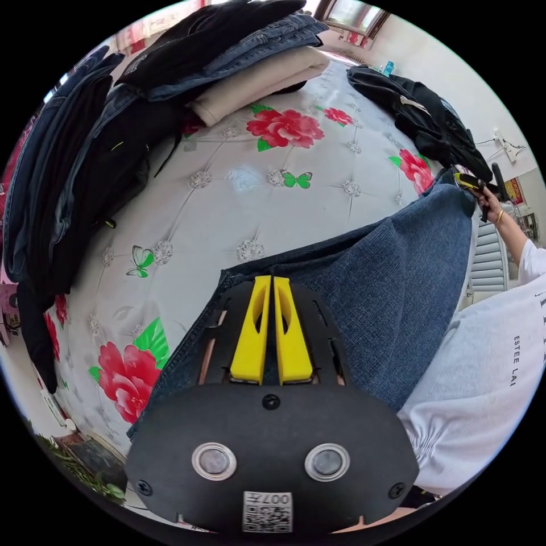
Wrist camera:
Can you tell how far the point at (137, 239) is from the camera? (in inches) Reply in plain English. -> The depth of the point at (137, 239) is 8 in.
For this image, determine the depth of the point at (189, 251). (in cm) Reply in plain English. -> The point at (189, 251) has a depth from the camera of 21 cm.
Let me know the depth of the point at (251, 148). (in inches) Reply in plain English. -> The point at (251, 148) sits 9 in from the camera.
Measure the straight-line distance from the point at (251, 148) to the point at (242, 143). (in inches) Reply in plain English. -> Measured in 3D, the distance from the point at (251, 148) to the point at (242, 143) is 1 in.
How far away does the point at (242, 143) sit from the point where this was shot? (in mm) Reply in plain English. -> The depth of the point at (242, 143) is 235 mm.
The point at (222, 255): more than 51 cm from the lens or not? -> No
